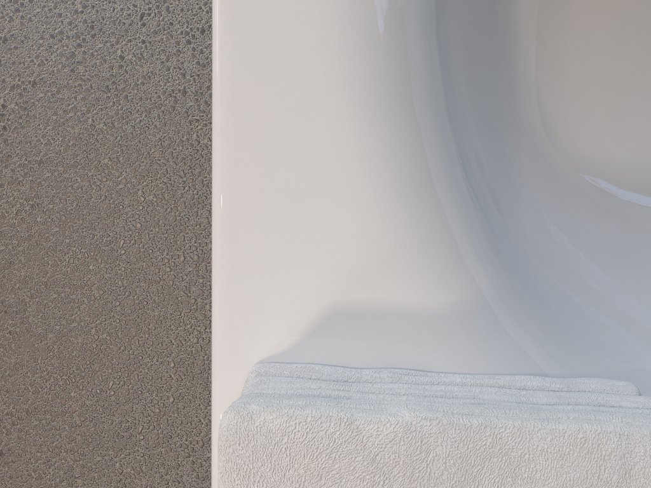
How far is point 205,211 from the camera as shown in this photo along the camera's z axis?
960 millimetres

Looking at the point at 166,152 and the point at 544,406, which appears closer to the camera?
the point at 544,406

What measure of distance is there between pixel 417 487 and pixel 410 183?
24 cm

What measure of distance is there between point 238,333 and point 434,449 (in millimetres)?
192

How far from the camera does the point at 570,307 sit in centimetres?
64

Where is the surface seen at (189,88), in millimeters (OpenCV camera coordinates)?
(-232, -257, 962)

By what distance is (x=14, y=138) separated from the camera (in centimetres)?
96

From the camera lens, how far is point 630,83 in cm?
94

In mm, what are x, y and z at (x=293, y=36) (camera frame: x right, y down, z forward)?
(-26, -164, 457)

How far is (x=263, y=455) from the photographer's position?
12.8 inches

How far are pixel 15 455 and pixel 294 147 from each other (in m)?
0.83

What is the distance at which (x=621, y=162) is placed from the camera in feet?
3.06

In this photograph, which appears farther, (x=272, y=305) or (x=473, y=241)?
(x=473, y=241)

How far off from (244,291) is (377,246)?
114 millimetres

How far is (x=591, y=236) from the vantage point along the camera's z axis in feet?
2.76

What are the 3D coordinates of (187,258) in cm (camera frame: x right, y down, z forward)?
(-23, 3, 96)

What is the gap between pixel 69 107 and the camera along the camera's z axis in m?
0.96

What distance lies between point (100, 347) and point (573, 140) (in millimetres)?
866

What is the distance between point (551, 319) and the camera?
1.84ft

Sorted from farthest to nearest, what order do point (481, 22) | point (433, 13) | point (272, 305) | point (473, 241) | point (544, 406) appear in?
point (481, 22) > point (433, 13) > point (473, 241) > point (272, 305) > point (544, 406)

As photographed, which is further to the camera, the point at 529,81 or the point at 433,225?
the point at 529,81

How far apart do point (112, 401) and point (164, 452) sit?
13cm

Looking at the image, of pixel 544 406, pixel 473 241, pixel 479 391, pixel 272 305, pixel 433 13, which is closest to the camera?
pixel 544 406
